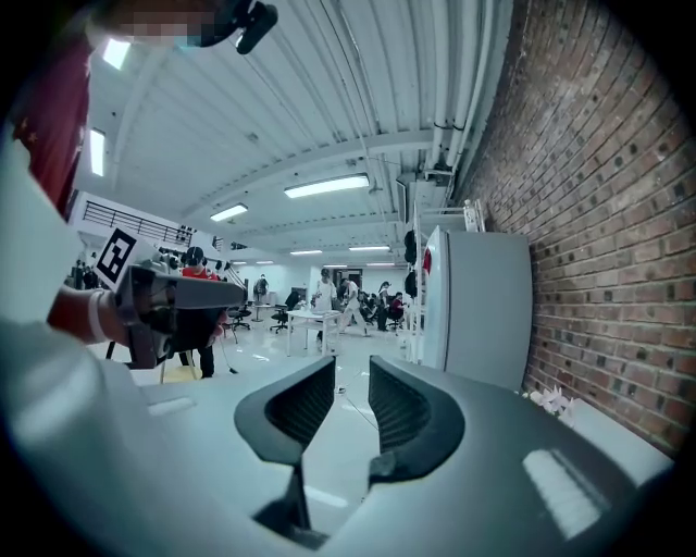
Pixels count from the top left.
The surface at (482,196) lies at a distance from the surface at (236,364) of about 3.54 m.
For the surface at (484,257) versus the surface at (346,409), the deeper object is the surface at (346,409).
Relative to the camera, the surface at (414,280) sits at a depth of 1.48 m.
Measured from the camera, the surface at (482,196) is 1.16 m away.
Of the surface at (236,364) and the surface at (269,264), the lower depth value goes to the surface at (236,364).
